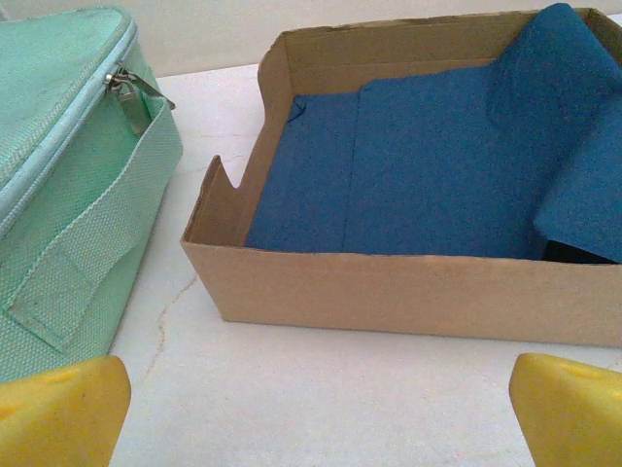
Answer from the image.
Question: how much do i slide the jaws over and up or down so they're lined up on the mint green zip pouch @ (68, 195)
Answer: Left by 102 millimetres, up by 18 millimetres.

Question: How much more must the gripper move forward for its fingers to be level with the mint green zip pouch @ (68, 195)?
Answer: 77 millimetres.

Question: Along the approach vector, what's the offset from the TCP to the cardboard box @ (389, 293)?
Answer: 50 millimetres.

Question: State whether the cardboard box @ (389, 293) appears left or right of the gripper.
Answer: Right.

